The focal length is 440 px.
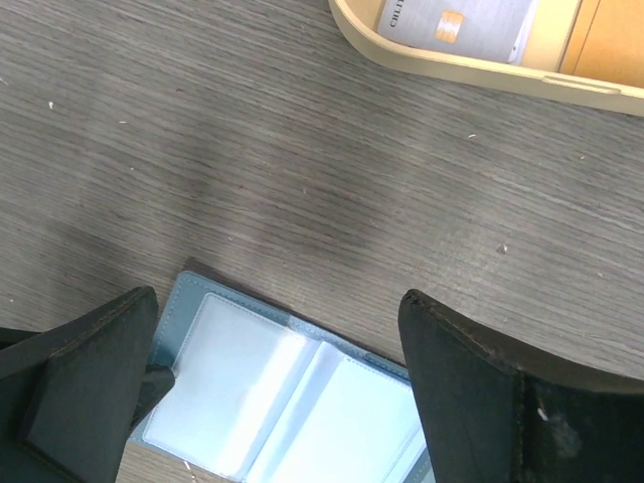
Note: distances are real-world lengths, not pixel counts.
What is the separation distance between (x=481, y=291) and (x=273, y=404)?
118 mm

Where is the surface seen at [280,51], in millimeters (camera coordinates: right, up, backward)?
(-19, 84, -192)

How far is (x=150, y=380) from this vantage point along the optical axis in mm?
199

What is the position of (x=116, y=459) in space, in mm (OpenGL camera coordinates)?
(-56, -59, -112)

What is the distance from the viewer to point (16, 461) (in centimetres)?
6.8

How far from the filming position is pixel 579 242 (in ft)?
0.68

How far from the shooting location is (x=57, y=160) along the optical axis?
0.20 m

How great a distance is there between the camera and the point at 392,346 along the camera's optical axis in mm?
221

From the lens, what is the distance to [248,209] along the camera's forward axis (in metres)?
0.21

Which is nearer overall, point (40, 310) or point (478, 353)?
point (478, 353)

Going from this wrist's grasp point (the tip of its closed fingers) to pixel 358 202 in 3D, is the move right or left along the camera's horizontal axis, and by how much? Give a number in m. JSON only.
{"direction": "right", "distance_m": 0.033}

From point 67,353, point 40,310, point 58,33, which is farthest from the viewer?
point 40,310

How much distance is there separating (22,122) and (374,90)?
0.17 m

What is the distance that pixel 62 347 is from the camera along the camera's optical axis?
86mm

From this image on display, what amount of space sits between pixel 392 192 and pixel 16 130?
0.609ft

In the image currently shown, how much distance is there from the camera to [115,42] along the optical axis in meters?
0.19

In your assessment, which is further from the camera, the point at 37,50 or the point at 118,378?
the point at 37,50

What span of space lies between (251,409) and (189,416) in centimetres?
3.4

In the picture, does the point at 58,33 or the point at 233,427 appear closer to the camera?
the point at 58,33

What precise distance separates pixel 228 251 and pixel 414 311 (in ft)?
0.35

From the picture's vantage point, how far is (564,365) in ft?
0.28

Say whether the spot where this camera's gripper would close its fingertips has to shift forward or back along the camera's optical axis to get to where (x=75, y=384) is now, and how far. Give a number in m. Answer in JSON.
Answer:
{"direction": "back", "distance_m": 0.059}

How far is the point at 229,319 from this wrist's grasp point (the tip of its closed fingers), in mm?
76

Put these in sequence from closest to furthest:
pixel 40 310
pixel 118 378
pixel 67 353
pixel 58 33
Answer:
pixel 67 353 → pixel 118 378 → pixel 58 33 → pixel 40 310

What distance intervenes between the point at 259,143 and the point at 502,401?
6.03 inches

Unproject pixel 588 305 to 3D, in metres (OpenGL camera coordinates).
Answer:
(0.124, -0.030, -0.214)

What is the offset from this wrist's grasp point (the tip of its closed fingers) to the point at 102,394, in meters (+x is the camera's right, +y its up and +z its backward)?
(-0.038, -0.018, 0.046)
